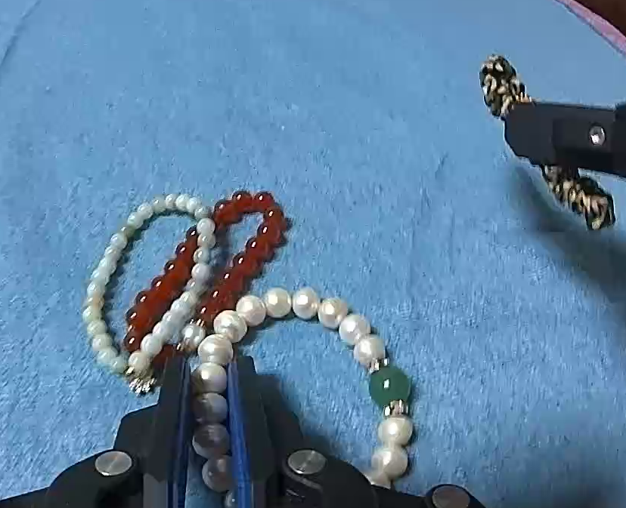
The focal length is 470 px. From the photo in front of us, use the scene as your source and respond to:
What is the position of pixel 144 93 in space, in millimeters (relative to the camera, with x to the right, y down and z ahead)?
(-82, -82, 213)

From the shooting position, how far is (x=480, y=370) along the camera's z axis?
140 millimetres

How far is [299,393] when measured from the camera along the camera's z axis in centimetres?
12.8

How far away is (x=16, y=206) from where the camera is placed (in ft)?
0.51

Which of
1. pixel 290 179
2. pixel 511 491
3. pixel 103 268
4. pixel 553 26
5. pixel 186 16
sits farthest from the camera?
pixel 553 26

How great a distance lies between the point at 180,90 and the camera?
21.7 centimetres

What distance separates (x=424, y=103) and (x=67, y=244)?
188 mm

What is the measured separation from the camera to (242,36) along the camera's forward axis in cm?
26.3

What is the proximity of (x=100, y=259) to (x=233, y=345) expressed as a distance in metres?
0.06

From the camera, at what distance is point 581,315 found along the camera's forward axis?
0.16 metres

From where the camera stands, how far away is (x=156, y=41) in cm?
25.1

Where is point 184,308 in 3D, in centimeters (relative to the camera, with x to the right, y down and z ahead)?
(-3.8, 1.6, 13.3)

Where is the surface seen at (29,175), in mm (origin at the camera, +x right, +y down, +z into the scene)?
(-118, -34, 167)

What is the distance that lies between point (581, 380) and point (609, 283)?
5.5 cm

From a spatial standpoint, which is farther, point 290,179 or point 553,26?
point 553,26

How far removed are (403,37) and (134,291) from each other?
24.9cm

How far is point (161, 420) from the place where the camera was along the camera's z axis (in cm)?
9.0

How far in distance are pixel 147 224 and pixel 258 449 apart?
103 mm

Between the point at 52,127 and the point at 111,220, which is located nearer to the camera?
the point at 111,220

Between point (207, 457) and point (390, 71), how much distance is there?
8.84 inches

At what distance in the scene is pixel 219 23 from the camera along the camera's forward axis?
273 mm

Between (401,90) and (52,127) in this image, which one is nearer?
(52,127)

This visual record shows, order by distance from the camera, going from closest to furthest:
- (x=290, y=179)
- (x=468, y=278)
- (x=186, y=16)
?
(x=468, y=278) < (x=290, y=179) < (x=186, y=16)
